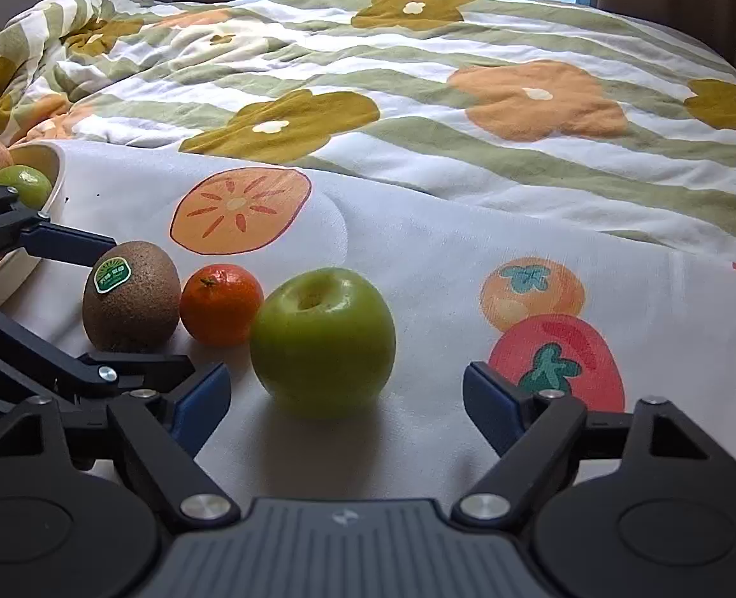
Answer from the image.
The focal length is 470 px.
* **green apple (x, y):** column 322, row 341
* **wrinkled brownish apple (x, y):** Wrinkled brownish apple not found
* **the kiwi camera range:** 18.4 centimetres
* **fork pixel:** Not visible
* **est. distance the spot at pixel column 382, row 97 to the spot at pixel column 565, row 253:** 54.7 centimetres
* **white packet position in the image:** Not found
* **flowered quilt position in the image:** column 464, row 107
